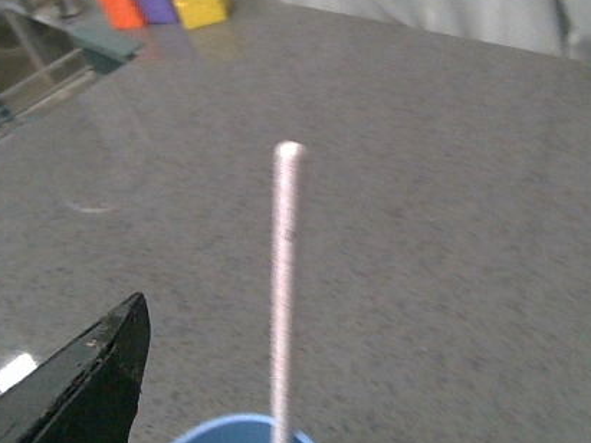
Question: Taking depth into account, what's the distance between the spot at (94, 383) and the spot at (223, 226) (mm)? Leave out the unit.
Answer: 401

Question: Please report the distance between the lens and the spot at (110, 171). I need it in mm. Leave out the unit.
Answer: 595

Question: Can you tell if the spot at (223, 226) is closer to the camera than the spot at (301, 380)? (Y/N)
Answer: N.

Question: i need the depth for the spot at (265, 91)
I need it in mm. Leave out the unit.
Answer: 618

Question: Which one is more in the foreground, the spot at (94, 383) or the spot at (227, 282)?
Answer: spot at (94, 383)

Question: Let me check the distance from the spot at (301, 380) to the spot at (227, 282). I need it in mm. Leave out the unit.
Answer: 107

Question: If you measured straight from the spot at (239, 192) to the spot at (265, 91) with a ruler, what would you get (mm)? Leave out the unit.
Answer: 161

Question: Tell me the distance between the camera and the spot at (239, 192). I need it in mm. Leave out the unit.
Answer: 508

